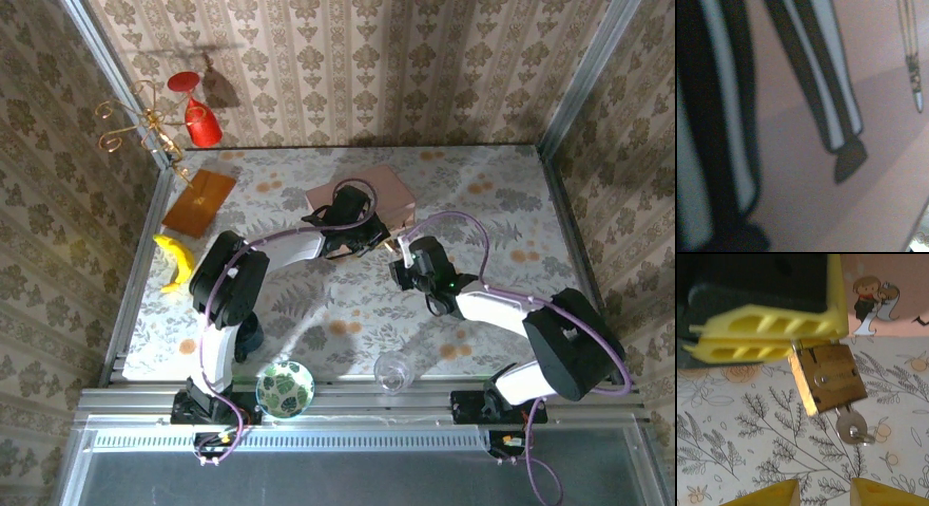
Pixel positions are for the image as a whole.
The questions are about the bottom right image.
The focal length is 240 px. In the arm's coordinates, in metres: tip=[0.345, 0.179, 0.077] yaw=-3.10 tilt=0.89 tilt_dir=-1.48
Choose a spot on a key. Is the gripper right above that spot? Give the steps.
Key: pixel (851, 427)
Where the gripper would land: (830, 499)
Error right in the image ~ 0.012 m
Error up in the image ~ 0.023 m
Image right, in the arm's axes = (cos(yaw), sin(yaw)) = (cos(-3.10), sin(-3.10)) = (-0.999, -0.042)
Image up, in the arm's axes = (-sin(yaw), cos(yaw)) = (0.042, -0.999)
Move = error right * image right + error up * image up = 0.012 * (-0.999, -0.042) + 0.023 * (0.042, -0.999) = (-0.011, -0.023) m
Goal = tip + move = (0.345, 0.179) + (-0.011, -0.023) = (0.334, 0.156) m
Length of the move = sqrt((-0.011)**2 + (-0.023)**2) = 0.025 m
Lined up (within 0.02 m)? 0.025 >= 0.02, so no
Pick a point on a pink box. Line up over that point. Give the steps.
Pink box: pixel (917, 296)
Where the gripper would land: (830, 499)
Error right in the image ~ 0.053 m
Error up in the image ~ 0.094 m
Image right, in the arm's axes = (cos(yaw), sin(yaw)) = (cos(-3.10), sin(-3.10)) = (-0.999, -0.042)
Image up, in the arm's axes = (-sin(yaw), cos(yaw)) = (0.042, -0.999)
Move = error right * image right + error up * image up = 0.053 * (-0.999, -0.042) + 0.094 * (0.042, -0.999) = (-0.049, -0.096) m
Goal = tip + move = (0.345, 0.179) + (-0.049, -0.096) = (0.296, 0.083) m
Length of the move = sqrt((-0.049)**2 + (-0.096)**2) = 0.108 m
Lined up before the move (within 0.02 m)? 0.108 >= 0.02, so no
